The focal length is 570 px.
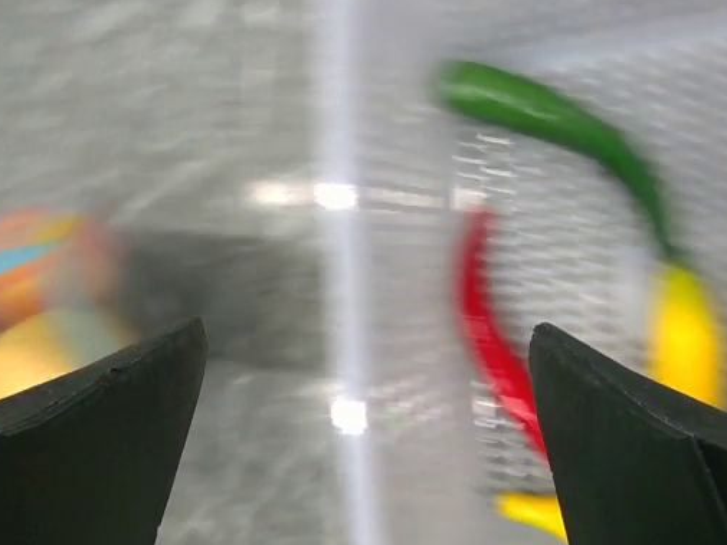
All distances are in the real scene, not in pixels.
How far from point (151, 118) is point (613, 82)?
32.0 cm

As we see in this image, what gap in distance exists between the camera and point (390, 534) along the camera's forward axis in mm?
261

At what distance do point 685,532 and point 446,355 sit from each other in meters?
0.246

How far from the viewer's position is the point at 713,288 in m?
0.288

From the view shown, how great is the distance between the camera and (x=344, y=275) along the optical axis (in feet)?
0.840

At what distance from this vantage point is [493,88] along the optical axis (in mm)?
296

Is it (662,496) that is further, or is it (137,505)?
(137,505)

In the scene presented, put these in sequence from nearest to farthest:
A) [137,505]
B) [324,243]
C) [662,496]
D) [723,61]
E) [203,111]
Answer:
[662,496]
[137,505]
[723,61]
[324,243]
[203,111]

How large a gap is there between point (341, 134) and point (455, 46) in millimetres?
93

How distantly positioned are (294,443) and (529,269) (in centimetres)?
19.5

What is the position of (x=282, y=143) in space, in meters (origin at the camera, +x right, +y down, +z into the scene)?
(-0.055, -0.088, 0.385)

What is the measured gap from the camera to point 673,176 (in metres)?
0.293

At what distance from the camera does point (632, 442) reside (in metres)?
0.085

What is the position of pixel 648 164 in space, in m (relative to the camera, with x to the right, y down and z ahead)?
(0.146, -0.055, 0.283)

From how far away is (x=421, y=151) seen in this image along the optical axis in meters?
0.303

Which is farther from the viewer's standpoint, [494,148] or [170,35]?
[170,35]

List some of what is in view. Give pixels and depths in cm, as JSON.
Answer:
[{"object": "white basket", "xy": [343, 212], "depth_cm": 25.6}, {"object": "red chili", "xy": [487, 327], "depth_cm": 31.1}]

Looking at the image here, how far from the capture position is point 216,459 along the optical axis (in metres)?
0.410
